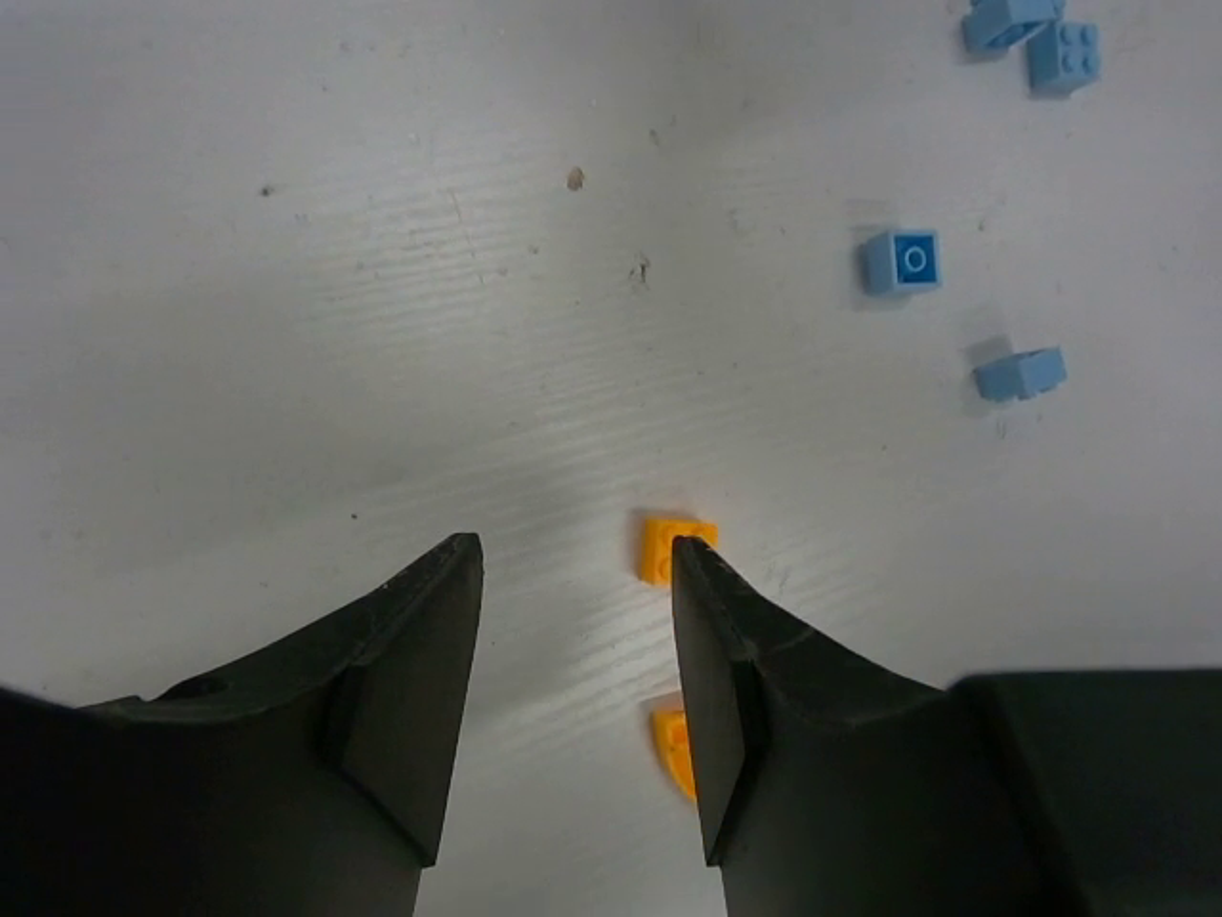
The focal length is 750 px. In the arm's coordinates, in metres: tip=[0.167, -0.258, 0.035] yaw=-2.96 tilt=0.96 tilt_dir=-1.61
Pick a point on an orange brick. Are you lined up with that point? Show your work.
Orange brick: pixel (655, 562)
Going straight down, the gripper lands at: (551, 542)
Error right in the picture ≈ 0.025 m
Error up in the picture ≈ -0.005 m
Picture right, in the arm's axes = (cos(yaw), sin(yaw)) = (cos(-2.96), sin(-2.96)) = (-0.984, -0.181)
Picture up, in the arm's axes = (-sin(yaw), cos(yaw)) = (0.181, -0.984)
Move = error right · picture right + error up · picture up = 0.025 · (-0.984, -0.181) + (-0.005) · (0.181, -0.984) = (-0.026, 0.000) m
Target = tip + move = (0.167, -0.258) + (-0.026, 0.000) = (0.141, -0.258) m
Length of the move = √((-0.026)² + 0.000²) = 0.026 m
Lined up (within 0.02 m)? 0.026 ≥ 0.02, so no
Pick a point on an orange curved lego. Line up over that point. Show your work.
Orange curved lego: pixel (669, 721)
Going straight down, the gripper lands at: (551, 542)
Error right in the picture ≈ 0.029 m
Error up in the picture ≈ -0.044 m
Picture right, in the arm's axes = (cos(yaw), sin(yaw)) = (cos(-2.96), sin(-2.96)) = (-0.984, -0.181)
Picture up, in the arm's axes = (-sin(yaw), cos(yaw)) = (0.181, -0.984)
Move = error right · picture right + error up · picture up = 0.029 · (-0.984, -0.181) + (-0.044) · (0.181, -0.984) = (-0.037, 0.038) m
Target = tip + move = (0.167, -0.258) + (-0.037, 0.038) = (0.130, -0.220) m
Length of the move = √((-0.037)² + 0.038²) = 0.053 m
Already lined up (within 0.02 m)? 0.053 ≥ 0.02, so no
